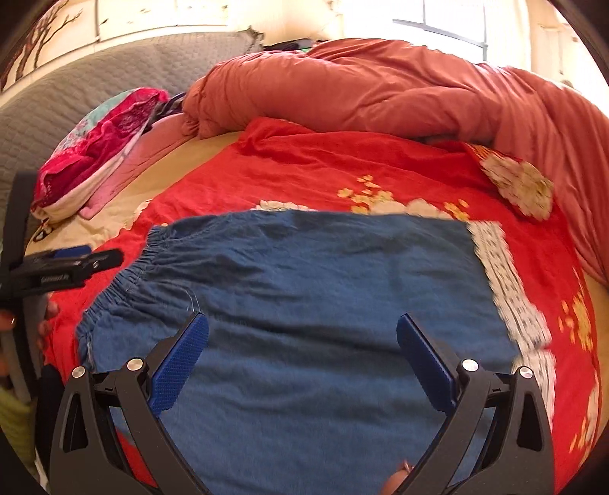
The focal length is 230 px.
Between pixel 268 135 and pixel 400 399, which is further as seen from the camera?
pixel 268 135

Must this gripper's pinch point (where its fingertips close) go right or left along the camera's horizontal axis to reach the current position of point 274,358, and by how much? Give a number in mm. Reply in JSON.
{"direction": "left", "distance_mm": 24}

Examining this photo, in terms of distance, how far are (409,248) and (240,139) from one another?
49.4 centimetres

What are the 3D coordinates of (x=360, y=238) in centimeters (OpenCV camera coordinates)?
(6.9, -1.5, 27.4)

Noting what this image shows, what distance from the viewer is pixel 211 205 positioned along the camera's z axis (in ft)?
1.164

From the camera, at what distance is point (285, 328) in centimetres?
19.0

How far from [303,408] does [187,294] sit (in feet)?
0.535

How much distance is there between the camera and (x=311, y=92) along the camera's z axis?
17.72 inches

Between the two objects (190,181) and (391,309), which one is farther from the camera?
(190,181)

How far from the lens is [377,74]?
413 mm

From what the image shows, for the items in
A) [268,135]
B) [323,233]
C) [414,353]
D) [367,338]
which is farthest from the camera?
[268,135]

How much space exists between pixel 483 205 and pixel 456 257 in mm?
165

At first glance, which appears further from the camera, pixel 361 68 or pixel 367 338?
pixel 361 68

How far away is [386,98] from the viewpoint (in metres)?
0.408

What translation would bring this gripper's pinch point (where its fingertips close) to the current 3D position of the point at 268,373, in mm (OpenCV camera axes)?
(-28, 60, 36)

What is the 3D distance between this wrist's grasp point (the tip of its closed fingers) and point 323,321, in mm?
66

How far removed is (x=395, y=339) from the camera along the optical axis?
0.571ft

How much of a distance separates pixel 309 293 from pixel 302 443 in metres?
0.134

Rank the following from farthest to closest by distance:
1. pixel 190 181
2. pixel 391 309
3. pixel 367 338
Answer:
1. pixel 190 181
2. pixel 391 309
3. pixel 367 338

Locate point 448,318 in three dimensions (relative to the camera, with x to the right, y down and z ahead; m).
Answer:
(0.143, 0.066, 0.189)

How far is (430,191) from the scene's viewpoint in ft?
1.140

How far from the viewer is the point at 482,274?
22.4 cm

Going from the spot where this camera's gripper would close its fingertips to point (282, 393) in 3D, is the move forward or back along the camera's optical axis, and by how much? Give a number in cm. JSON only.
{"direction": "forward", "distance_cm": 2.3}

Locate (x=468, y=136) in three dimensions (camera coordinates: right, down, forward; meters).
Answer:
(0.338, -0.233, 0.345)

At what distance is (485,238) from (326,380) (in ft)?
0.936

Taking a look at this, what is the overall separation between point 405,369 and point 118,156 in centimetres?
84.8

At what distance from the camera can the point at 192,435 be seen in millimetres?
120
